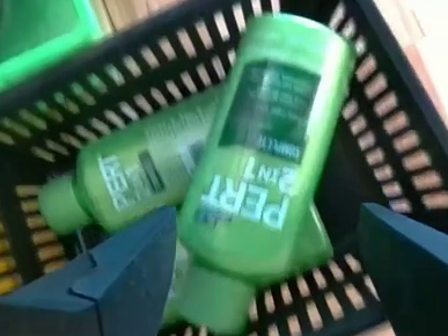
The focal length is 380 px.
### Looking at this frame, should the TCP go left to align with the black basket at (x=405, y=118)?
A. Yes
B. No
B

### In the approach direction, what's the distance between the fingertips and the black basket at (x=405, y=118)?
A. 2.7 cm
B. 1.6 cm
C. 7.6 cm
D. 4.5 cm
B

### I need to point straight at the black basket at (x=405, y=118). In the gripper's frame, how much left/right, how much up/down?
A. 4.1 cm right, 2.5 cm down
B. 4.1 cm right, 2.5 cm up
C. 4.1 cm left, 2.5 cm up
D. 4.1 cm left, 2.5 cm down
B

